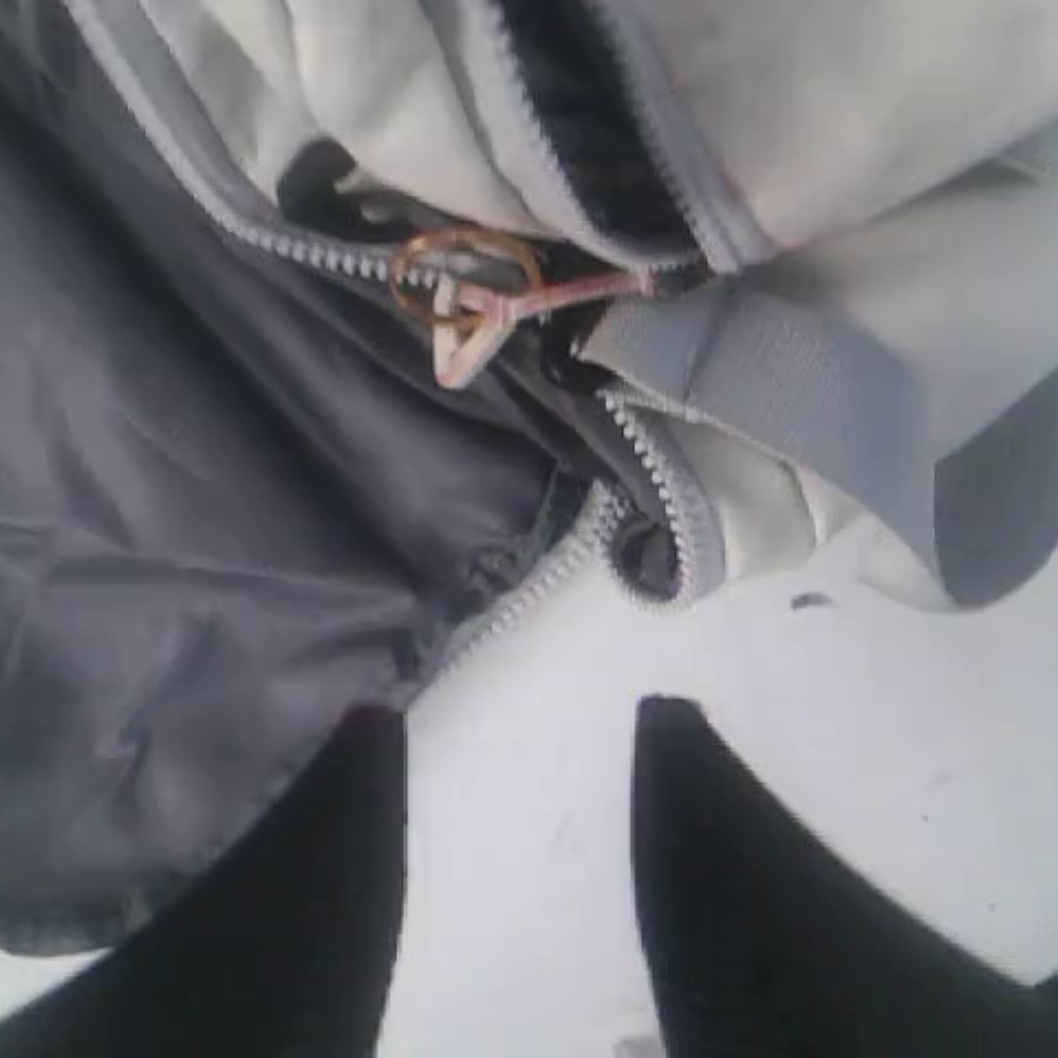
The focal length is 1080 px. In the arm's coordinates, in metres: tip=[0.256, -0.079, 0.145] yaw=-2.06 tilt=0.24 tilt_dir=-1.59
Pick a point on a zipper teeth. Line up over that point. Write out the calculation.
Zipper teeth: pixel (649, 450)
Going straight down, the gripper lands at: (380, 469)
Offset right in the picture ≈ 0.044 m
Offset up in the picture ≈ 0.015 m
Picture right, in the arm's axes = (cos(yaw), sin(yaw)) = (cos(-2.06), sin(-2.06)) = (-0.470, -0.883)
Picture up, in the arm's axes = (-sin(yaw), cos(yaw)) = (0.883, -0.470)
Move = offset right · picture right + offset up · picture up = 0.044 · (-0.470, -0.883) + 0.015 · (0.883, -0.470) = (-0.007, -0.046) m
Goal = tip + move = (0.256, -0.079) + (-0.007, -0.046) = (0.249, -0.125) m
Distance to move = √((-0.007)² + (-0.046)²) = 0.047 m
Lined up to begin with (within 0.02 m)? 0.047 ≥ 0.02, so no
